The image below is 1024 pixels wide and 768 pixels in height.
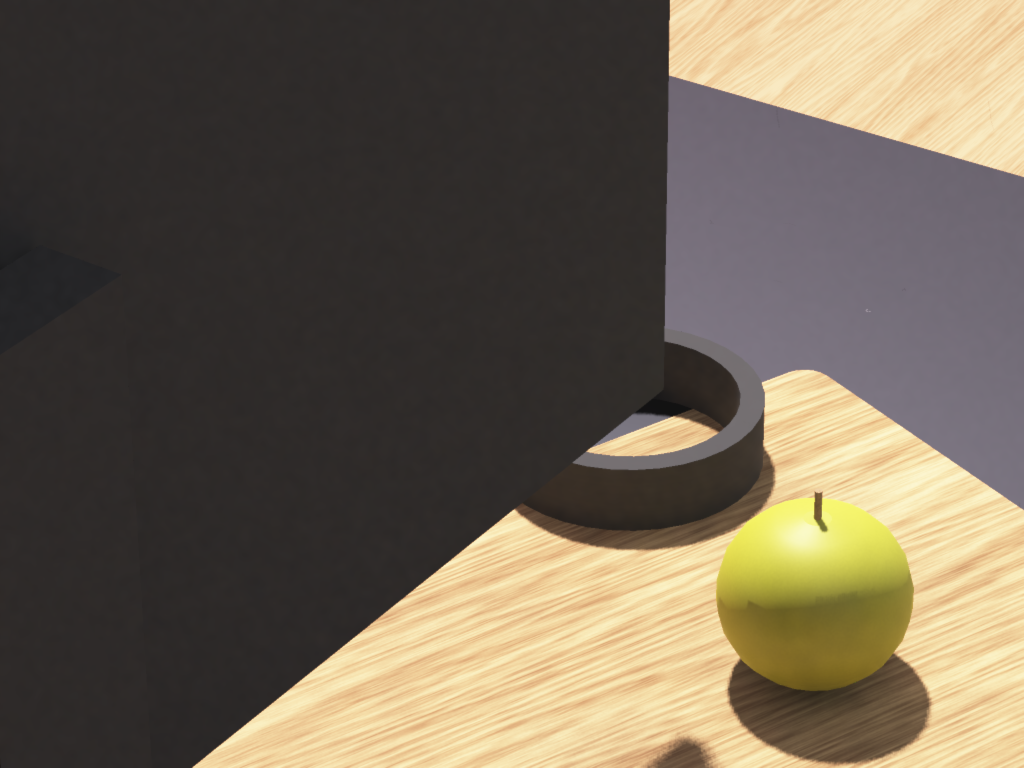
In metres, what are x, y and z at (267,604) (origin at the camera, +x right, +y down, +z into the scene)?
(-0.066, 0.059, 1.152)

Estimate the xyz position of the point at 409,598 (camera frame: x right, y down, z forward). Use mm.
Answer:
(-33, 69, 1381)

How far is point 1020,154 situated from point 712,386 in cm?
151.6

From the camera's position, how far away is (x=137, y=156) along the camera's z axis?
1.039m

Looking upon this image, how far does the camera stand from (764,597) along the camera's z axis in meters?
1.307

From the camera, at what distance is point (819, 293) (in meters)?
1.546

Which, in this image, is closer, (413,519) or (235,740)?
(413,519)

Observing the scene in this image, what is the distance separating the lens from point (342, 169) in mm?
1118

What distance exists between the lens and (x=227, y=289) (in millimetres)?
1090

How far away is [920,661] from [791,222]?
28.4 centimetres

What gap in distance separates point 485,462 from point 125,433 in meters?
0.223

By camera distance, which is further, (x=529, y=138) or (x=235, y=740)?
(x=235, y=740)

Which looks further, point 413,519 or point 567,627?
point 567,627

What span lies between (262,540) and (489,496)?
0.114 m

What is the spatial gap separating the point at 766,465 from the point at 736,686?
12.9 centimetres

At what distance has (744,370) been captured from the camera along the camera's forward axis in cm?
145.4

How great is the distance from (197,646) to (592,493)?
303 mm

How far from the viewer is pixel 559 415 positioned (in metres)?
1.257

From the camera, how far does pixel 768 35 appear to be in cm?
310.3

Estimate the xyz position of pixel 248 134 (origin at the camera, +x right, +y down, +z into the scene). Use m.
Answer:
(-0.066, -0.063, 1.077)

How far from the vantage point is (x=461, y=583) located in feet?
4.555
